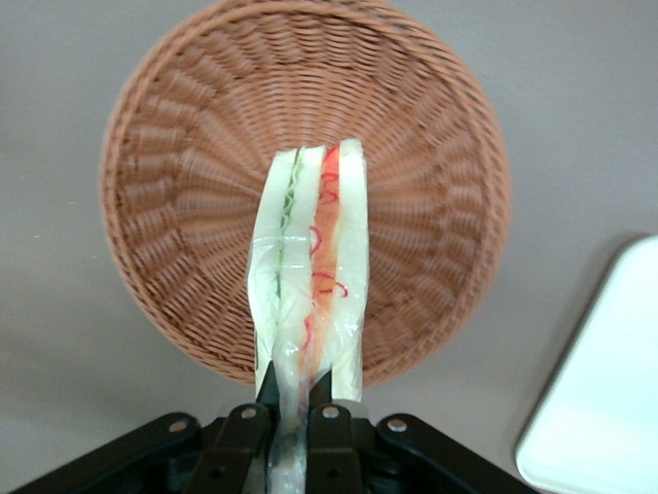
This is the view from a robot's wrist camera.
Tell me how far into the scene the basket at <185, 154> sits, measured from the camera. Tell me briefly.
Answer:
The basket at <185, 154> is at a depth of 12.4 in.
What's the camera depth reading for the point at <406, 319>? Answer in a sentence.
Answer:
Along the camera's viewing axis, the point at <406, 319> is 12.9 in out.
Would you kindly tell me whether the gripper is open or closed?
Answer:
It looks partly closed, with its fingers around the item it is holding.
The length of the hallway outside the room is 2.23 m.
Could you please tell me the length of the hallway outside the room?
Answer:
2.23 m.
What's the camera depth reading for the point at <524, 381>? Tell me briefly.
Answer:
The depth of the point at <524, 381> is 14.8 in.
For this image, determine the depth of the sandwich at <307, 268>. Answer in a sentence.
Answer:
The camera's distance to the sandwich at <307, 268> comes out to 6.3 in.
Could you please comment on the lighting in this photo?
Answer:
The scene is clearly lit, with soft shadows and a very bright pale area at the right.
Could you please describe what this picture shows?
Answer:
A black gripper holds a plastic-wrapped sandwich over a round, reddish-brown woven basket on a grey surface, with part of a pale, round-cornered object at the right.
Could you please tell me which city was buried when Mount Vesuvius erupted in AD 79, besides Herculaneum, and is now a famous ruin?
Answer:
Pompeii was buried by that eruption.
